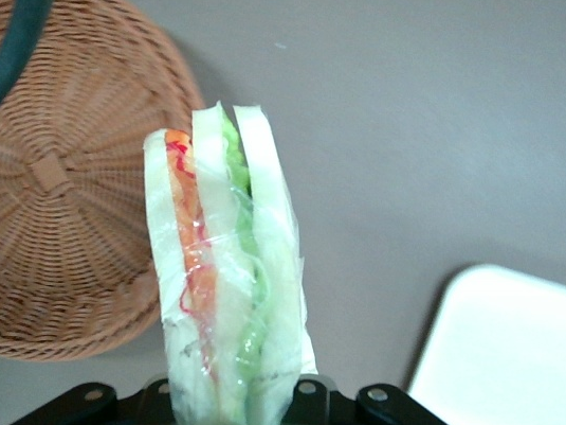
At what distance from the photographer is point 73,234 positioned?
342mm

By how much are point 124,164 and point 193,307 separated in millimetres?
258

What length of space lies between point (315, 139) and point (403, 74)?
85 mm

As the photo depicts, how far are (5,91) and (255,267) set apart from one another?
0.108 metres

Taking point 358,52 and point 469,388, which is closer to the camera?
point 358,52

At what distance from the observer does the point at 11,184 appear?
0.341m

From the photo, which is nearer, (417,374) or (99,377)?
(417,374)

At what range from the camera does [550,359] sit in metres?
0.342

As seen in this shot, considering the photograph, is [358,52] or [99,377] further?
[99,377]

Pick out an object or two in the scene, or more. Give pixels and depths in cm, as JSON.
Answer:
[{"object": "sandwich", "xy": [225, 281], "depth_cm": 10.8}]

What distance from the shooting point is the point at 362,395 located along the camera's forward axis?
11.1 centimetres

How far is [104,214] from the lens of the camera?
33.8cm

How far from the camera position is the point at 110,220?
1.110 ft

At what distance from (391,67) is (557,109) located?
133mm

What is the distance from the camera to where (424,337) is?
0.349 metres

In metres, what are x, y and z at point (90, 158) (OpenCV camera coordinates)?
(-0.157, -0.044, 0.333)

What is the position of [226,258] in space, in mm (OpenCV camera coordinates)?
(-15, 12, 110)

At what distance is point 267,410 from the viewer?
98mm
